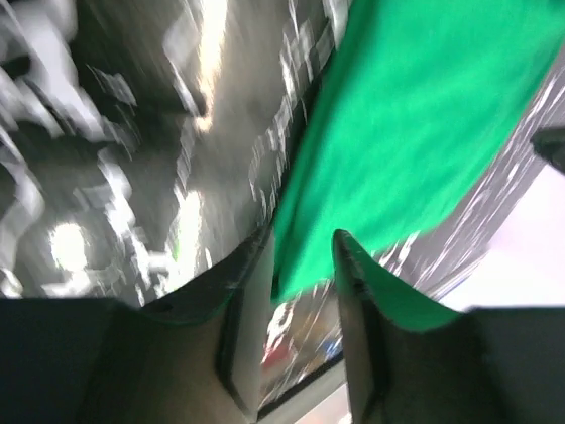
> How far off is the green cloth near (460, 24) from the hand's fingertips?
about 4.7 inches
